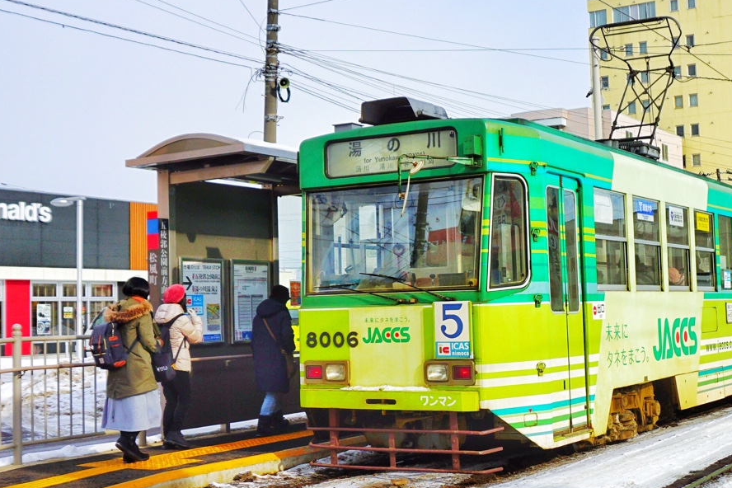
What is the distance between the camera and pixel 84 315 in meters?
32.0

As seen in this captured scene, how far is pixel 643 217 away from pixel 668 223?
874 mm

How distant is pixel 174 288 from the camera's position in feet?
34.6

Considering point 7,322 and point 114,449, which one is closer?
point 114,449

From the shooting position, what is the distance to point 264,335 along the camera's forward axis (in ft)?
37.3

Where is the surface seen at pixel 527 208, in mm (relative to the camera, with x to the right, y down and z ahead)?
(1449, -313, 8758)

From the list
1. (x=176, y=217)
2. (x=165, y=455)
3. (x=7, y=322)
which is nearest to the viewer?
(x=165, y=455)

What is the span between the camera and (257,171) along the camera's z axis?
1162 centimetres

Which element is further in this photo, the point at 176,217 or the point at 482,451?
the point at 176,217

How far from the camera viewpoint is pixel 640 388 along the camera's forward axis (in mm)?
11316

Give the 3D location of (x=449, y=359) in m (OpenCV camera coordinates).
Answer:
(0.73, 0.99, 8.46)

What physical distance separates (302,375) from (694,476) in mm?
3697

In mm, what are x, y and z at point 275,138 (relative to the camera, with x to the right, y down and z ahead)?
(-1473, -1757, 16516)

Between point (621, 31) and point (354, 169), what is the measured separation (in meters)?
12.6

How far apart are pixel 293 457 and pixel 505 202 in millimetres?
3433

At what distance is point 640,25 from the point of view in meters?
16.4

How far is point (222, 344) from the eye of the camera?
495 inches

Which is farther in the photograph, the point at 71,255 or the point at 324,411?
the point at 71,255

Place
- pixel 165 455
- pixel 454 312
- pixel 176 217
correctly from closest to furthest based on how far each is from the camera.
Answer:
pixel 454 312, pixel 165 455, pixel 176 217

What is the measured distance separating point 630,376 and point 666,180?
2.77 meters

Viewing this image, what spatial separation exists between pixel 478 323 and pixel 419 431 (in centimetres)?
119

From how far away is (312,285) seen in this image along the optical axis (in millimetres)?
9419

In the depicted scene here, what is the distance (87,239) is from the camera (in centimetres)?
4002
